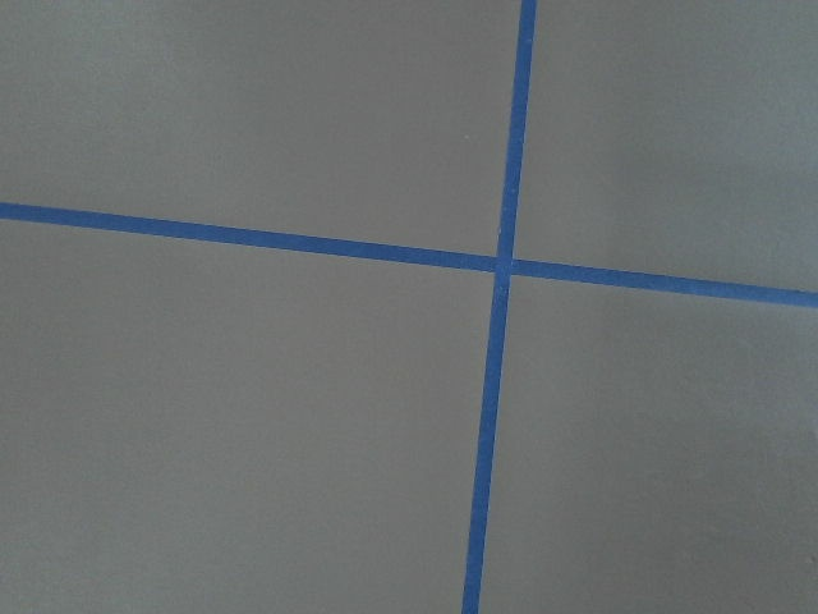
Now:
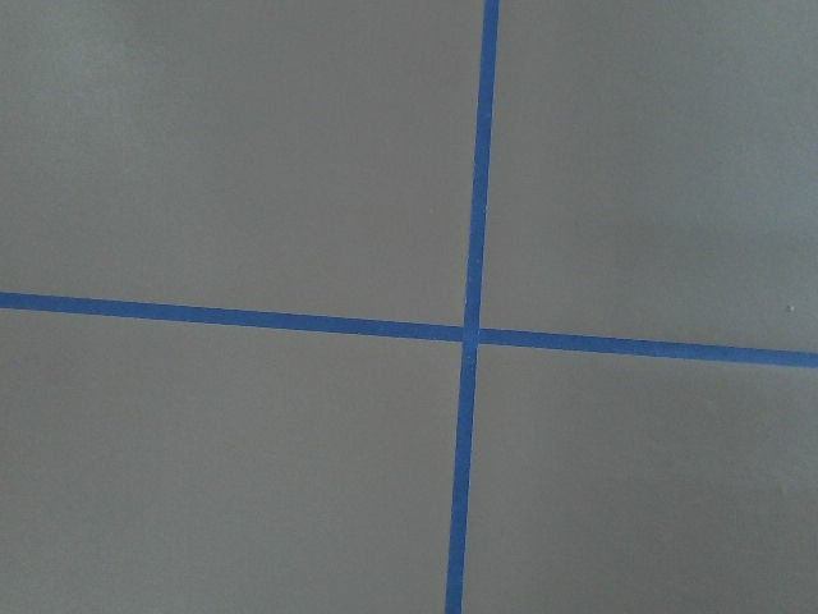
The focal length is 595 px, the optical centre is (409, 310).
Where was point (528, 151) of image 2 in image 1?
[569, 79]
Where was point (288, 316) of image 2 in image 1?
[316, 239]
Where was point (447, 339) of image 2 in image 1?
[479, 269]
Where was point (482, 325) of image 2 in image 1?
[515, 256]
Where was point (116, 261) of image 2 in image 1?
[141, 177]
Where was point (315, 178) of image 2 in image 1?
[348, 99]
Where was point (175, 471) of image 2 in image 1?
[197, 393]
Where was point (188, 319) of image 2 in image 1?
[214, 238]
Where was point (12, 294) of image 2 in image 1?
[32, 207]
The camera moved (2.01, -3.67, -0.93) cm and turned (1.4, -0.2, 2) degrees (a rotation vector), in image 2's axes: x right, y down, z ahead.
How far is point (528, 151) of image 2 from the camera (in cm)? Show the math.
In image 1: (569, 79)
Lens distortion: small
Corrected for the turn = (569, 79) rotated by (-1.4, 0.2, -2) degrees = (562, 90)
Parallax in y = 90 - 151 = -61 px
Pixels from centre = 90 - 310 = -220 px
Depth = (focal length × move down - pixels from centre × move ahead) / parallax = (595 × (-3.67) - (-220) × (-0.93)) / (-61) = (-2183.65 - 204.6) / (-61) = -2388.25 / (-61) = 39.2 cm
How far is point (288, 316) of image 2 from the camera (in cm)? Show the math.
In image 1: (316, 239)
Lens distortion: small
Corrected for the turn = (316, 239) rotated by (-1.4, 0.2, -2) degrees = (316, 257)
Parallax in y = 257 - 316 = -59 px
Pixels from centre = 257 - 310 = -53 px
Depth = (focal length × move down - pixels from centre × move ahead) / parallax = (595 × (-3.67) - (-53) × (-0.93)) / (-59) = (-2183.65 - 49.29) / (-59) = -2232.94 / (-59) = 37.8 cm
